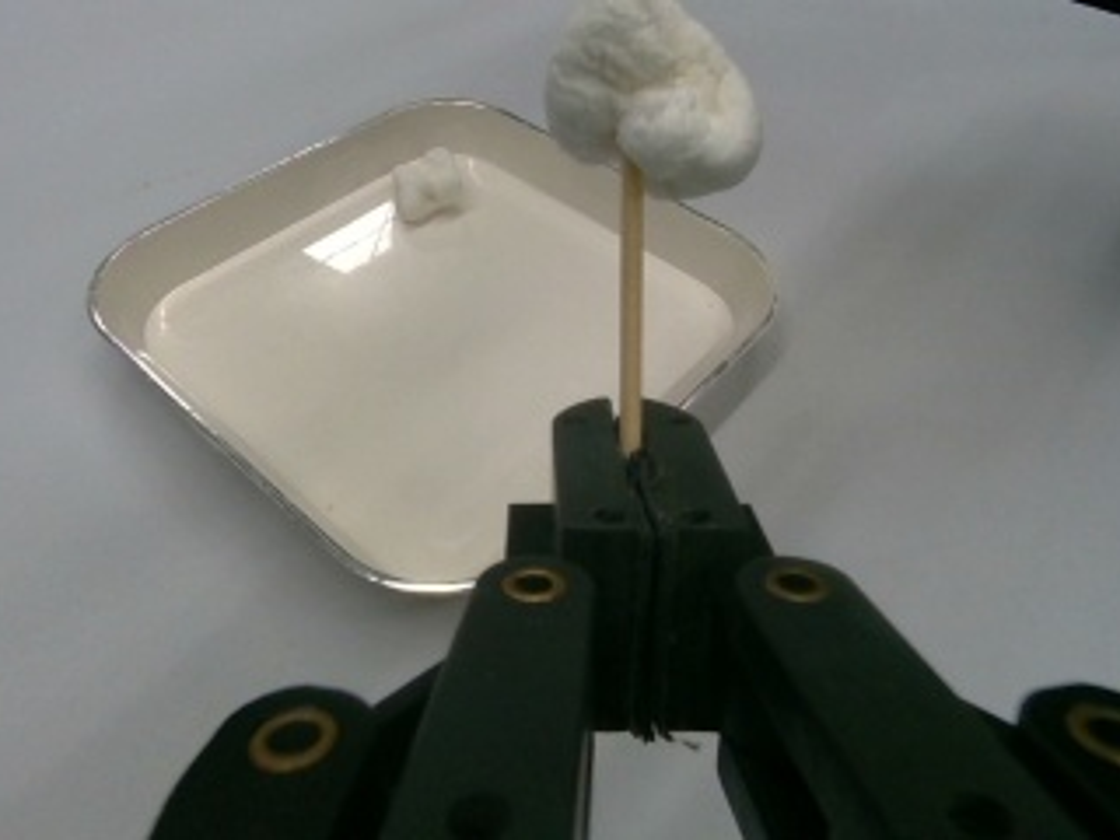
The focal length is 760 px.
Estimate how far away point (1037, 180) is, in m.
0.293
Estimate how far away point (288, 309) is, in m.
0.223
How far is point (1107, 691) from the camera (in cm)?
6.0
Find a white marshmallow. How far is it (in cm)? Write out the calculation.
Location: (425, 180)
Edges: (396, 197), (459, 174)
Size in pixels = √((459 - 396)² + (197 - 174)²) = 67 px
Actual size ≈ 2.1 cm
Distance = focal length · actual size / size in pixels = 760 · 2.1 / 67 = 23.8 cm
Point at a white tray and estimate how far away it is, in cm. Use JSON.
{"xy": [376, 348], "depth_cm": 21.6}
